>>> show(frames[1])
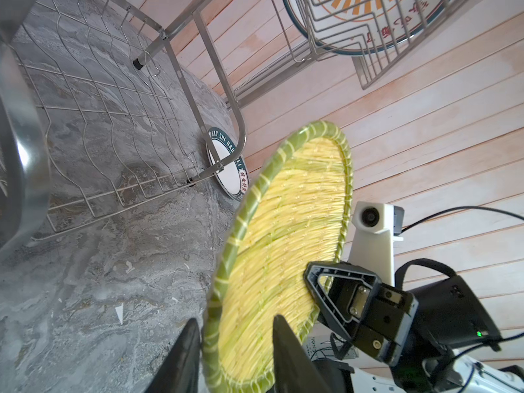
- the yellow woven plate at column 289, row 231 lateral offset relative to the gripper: Right: 0.04 m
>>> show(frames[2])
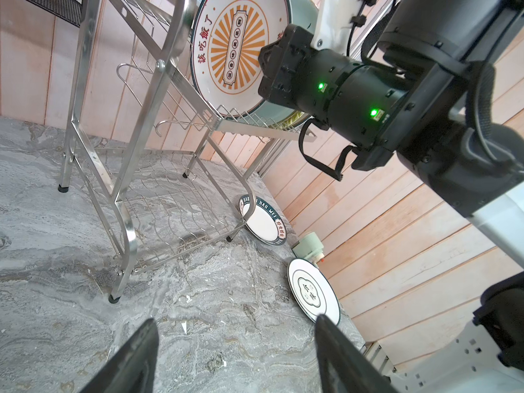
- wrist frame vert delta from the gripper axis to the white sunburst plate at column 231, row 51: Up: 0.13 m
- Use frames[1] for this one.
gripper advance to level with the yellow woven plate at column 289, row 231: 0.07 m
